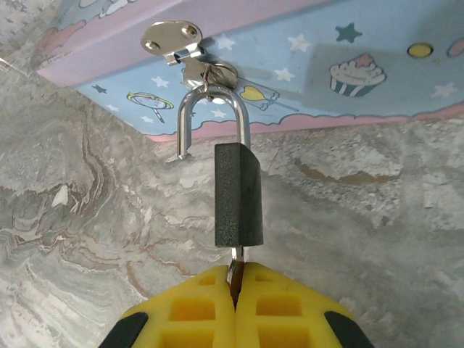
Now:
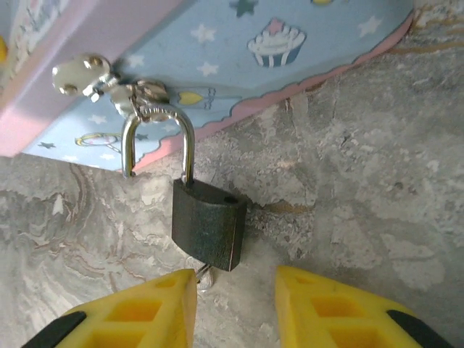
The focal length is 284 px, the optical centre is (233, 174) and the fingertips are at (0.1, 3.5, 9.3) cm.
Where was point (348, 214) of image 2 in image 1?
[440, 180]
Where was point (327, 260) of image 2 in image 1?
[420, 225]
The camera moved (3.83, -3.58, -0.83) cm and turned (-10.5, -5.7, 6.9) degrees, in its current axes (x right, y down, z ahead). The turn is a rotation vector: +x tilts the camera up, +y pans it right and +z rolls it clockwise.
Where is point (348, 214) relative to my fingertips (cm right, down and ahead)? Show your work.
Match in image 1: (440, 180)
Lens distortion: small
Corrected for the turn = (440, 180) rotated by (10.5, 5.7, -6.9) degrees = (488, 96)
Disparity in x = 488 - 348 = 140 px
Pixels from centre = 488 - 233 = 255 px
Depth = (focal length * move right - pixels from centre * move ahead) / disparity = (284 * 3.83 - 255 * (-0.83)) / 140 = (1087.72 - (-211.65)) / 140 = 1299.37 / 140 = 9.3 cm
Right of the camera = (x - centre x) * depth / focal length = (348 - 233) * 9.3 / 284 = 3.8 cm
Down from the camera = (y - centre y) * depth / focal length = (214 - 174) * 9.3 / 284 = 1.3 cm
From the fingertips = (right, down, depth) - fingertips = (3.8, 1.3, 9.3) - (0.1, 3.5, 9.3) = (3.7, -2.2, 0.0) cm
Between the fingers? no
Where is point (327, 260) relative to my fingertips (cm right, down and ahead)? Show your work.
Match in image 1: (420, 225)
Lens distortion: small
Corrected for the turn = (420, 225) rotated by (10.5, 5.7, -6.9) degrees = (463, 148)
Disparity in x = 463 - 327 = 136 px
Pixels from centre = 463 - 233 = 230 px
Depth = (focal length * move right - pixels from centre * move ahead) / disparity = (284 * 3.83 - 230 * (-0.83)) / 136 = (1087.72 - (-190.9)) / 136 = 1278.62 / 136 = 9.4 cm
Right of the camera = (x - centre x) * depth / focal length = (327 - 233) * 9.4 / 284 = 3.1 cm
Down from the camera = (y - centre y) * depth / focal length = (260 - 174) * 9.4 / 284 = 2.8 cm
From the fingertips = (right, down, depth) - fingertips = (3.1, 2.8, 9.4) - (0.1, 3.5, 9.3) = (3.0, -0.7, 0.1) cm
Between the fingers? maybe
